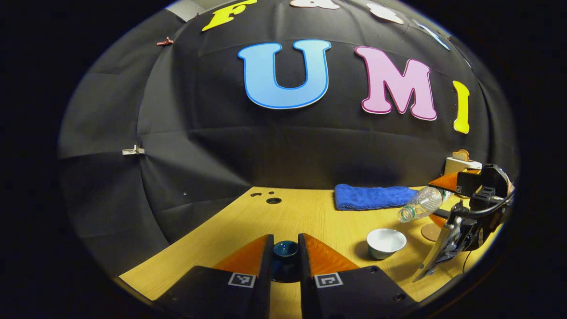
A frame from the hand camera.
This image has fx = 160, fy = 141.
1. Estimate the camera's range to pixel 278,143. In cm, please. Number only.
54.4
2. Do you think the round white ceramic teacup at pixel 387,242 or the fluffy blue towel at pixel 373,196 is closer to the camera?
round white ceramic teacup
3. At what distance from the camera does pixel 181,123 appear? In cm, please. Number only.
53.8
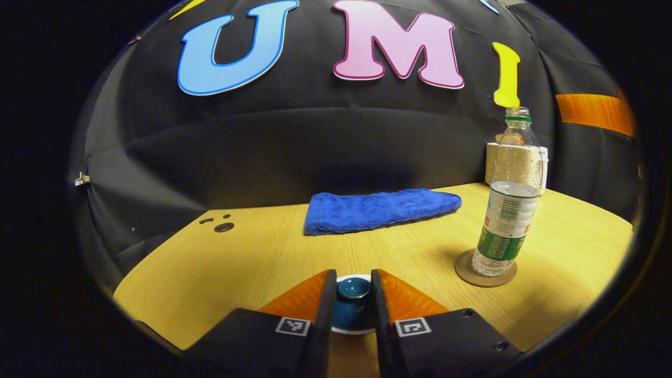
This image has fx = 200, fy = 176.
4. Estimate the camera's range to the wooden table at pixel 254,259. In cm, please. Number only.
28.0
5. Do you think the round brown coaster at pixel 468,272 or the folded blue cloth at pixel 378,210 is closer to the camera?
round brown coaster
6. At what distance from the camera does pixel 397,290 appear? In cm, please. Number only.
10.6
